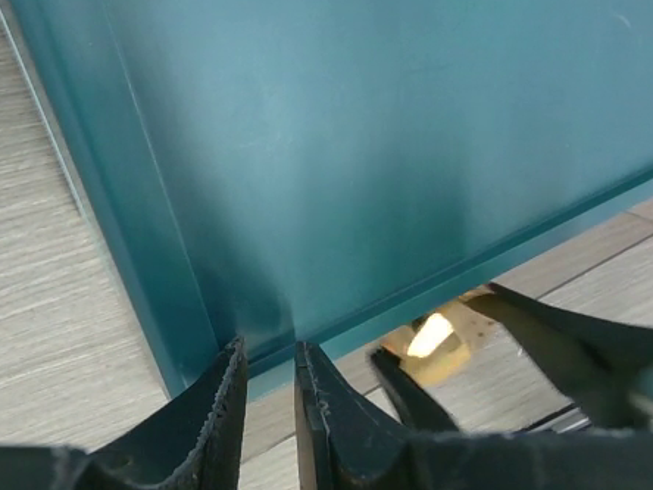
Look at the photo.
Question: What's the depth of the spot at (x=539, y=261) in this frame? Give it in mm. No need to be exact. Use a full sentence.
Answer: Along the camera's viewing axis, the spot at (x=539, y=261) is 464 mm out.

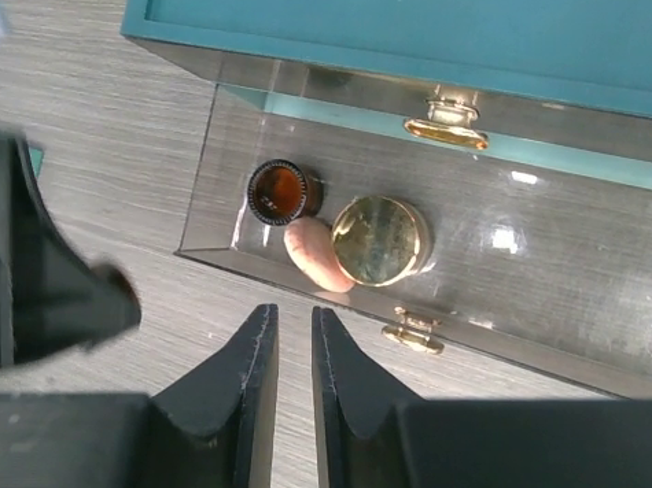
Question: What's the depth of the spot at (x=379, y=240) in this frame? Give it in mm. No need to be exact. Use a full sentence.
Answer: Along the camera's viewing axis, the spot at (x=379, y=240) is 332 mm out.

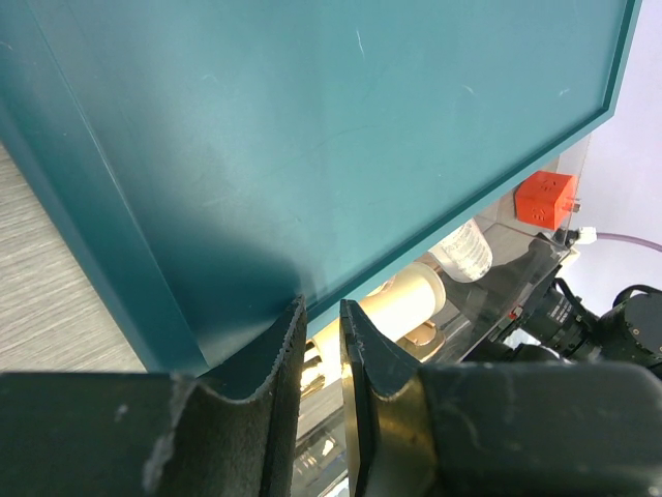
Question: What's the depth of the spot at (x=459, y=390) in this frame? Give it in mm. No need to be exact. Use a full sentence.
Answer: Along the camera's viewing axis, the spot at (x=459, y=390) is 33 mm out.

